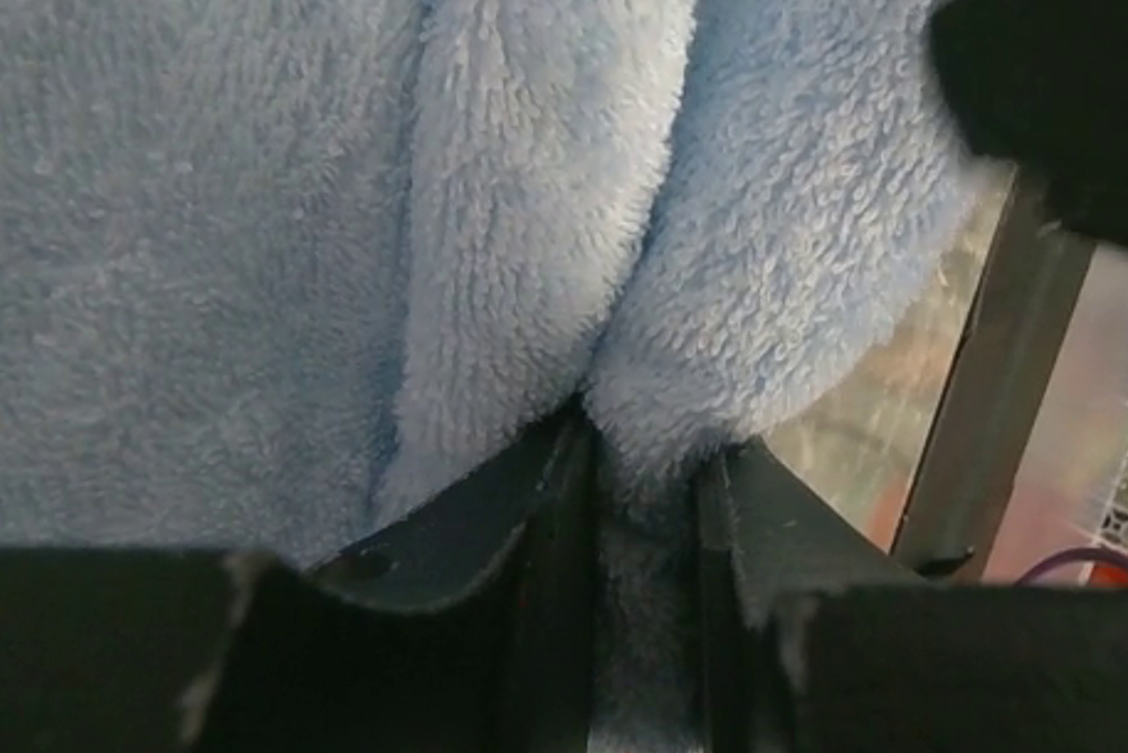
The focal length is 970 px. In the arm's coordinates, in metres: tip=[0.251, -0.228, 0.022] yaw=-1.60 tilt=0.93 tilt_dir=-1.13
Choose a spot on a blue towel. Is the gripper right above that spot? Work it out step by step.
Blue towel: pixel (418, 55)
Going straight down, the gripper lands at: (582, 354)
Error right in the picture ≈ -0.028 m
Error up in the picture ≈ 0.057 m
Picture right, in the arm's axes = (cos(yaw), sin(yaw)) = (cos(-1.60), sin(-1.60)) = (-0.029, -1.000)
Picture up, in the arm's axes = (-sin(yaw), cos(yaw)) = (1.000, -0.029)
Move = error right · picture right + error up · picture up = -0.028 · (-0.029, -1.000) + 0.057 · (1.000, -0.029) = (0.058, 0.026) m
Target = tip + move = (0.251, -0.228) + (0.058, 0.026) = (0.309, -0.202) m
Distance to move = √(0.058² + 0.026²) = 0.064 m
Lined up (within 0.02 m)? 0.064 ≥ 0.02, so no
